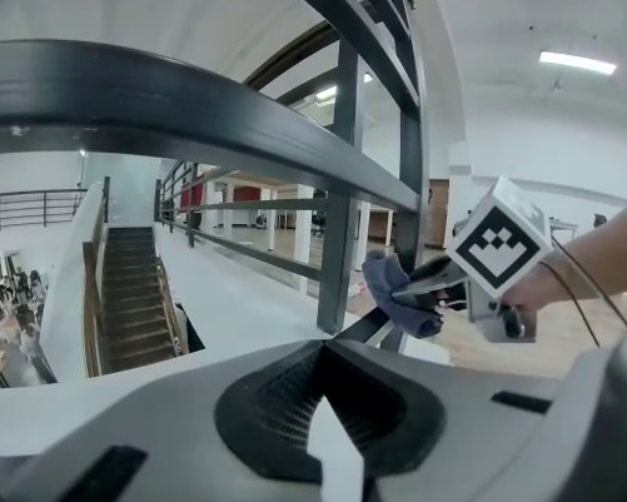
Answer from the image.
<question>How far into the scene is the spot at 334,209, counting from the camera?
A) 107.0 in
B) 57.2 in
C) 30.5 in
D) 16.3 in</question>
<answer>D)</answer>
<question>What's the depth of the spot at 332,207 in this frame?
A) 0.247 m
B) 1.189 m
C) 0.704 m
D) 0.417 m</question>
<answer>D)</answer>
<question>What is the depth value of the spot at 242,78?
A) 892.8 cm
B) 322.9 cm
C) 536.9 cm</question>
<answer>B)</answer>
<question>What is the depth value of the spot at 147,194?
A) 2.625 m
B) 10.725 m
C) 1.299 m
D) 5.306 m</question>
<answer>D)</answer>
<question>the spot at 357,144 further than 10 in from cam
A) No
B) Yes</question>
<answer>B)</answer>
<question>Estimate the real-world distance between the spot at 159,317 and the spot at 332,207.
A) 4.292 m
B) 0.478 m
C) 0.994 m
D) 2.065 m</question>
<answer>A)</answer>
